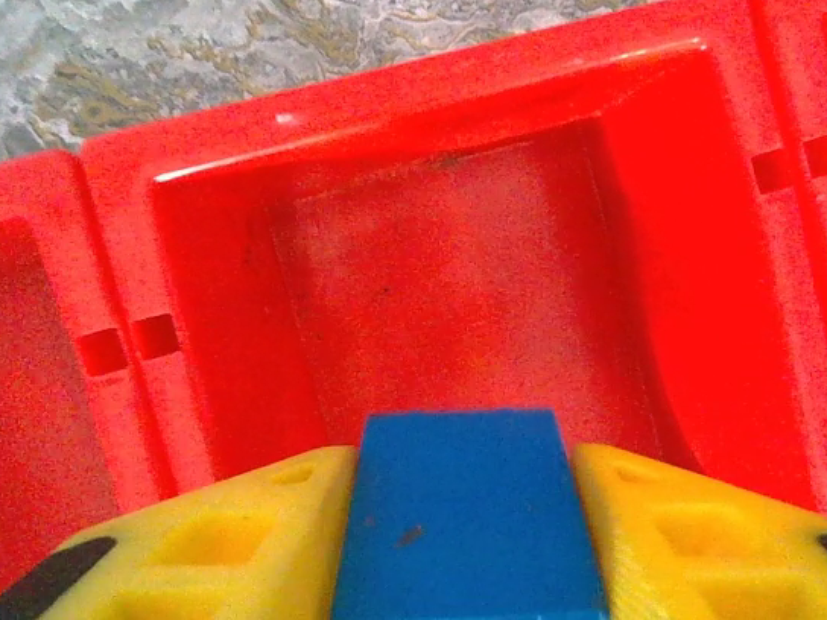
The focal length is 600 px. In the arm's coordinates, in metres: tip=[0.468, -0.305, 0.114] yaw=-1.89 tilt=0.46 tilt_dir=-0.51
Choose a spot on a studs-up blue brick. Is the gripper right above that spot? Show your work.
Studs-up blue brick: at (467, 528)
Where the gripper would land: (461, 480)
Gap right in the image ≈ -0.002 m
Gap up in the image ≈ 0.002 m
Image right, in the arm's axes = (cos(yaw), sin(yaw)) = (cos(-1.89), sin(-1.89)) = (-0.314, -0.949)
Image up, in the arm's axes = (-sin(yaw), cos(yaw)) = (0.949, -0.314)
Move = gap right × image right + gap up × image up = -0.002 × (-0.314, -0.949) + 0.002 × (0.949, -0.314) = (0.003, 0.001) m
Target = tip + move = (0.468, -0.305) + (0.003, 0.001) = (0.471, -0.304) m
Distance to move = √(0.003² + 0.001²) = 0.003 m
Lined up (within 0.02 m)? 0.003 < 0.02, so yes
